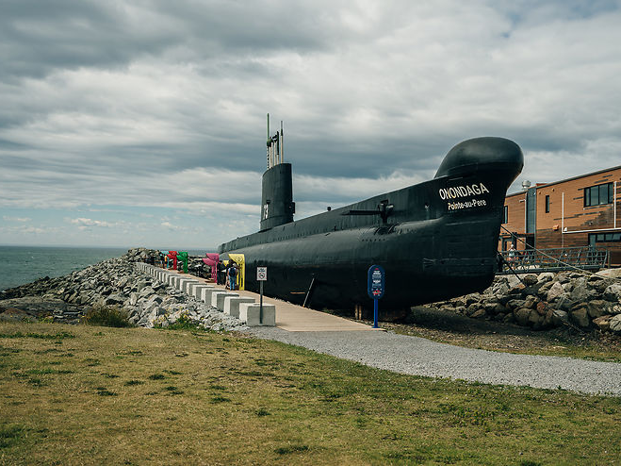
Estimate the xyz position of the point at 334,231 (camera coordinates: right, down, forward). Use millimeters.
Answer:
(1069, -62, 23931)

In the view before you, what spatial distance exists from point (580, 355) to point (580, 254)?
22.8m

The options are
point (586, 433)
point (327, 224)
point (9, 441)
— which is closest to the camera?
point (9, 441)

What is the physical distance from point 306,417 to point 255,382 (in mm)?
2148

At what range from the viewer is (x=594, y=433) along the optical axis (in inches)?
264

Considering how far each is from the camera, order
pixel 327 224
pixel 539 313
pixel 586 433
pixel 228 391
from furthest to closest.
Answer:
pixel 327 224 → pixel 539 313 → pixel 228 391 → pixel 586 433

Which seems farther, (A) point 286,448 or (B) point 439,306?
(B) point 439,306

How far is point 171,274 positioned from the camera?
39.9 m

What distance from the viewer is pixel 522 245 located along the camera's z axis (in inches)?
1775

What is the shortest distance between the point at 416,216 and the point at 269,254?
42.3 ft

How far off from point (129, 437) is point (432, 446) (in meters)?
3.45

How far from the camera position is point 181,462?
528 cm

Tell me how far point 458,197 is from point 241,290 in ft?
57.5

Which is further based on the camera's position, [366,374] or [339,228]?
[339,228]

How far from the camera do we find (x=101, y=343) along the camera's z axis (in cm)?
1174

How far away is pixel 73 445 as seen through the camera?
18.2ft

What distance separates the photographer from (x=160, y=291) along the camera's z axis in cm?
3249

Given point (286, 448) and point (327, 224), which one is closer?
point (286, 448)

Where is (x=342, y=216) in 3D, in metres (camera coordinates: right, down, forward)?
(1.43, -0.73, 23.54)

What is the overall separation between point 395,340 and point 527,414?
6850 mm

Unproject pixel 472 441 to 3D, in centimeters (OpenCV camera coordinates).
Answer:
(194, 249, 633)

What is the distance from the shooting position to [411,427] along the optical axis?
6741 mm

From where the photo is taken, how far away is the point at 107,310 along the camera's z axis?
698 inches
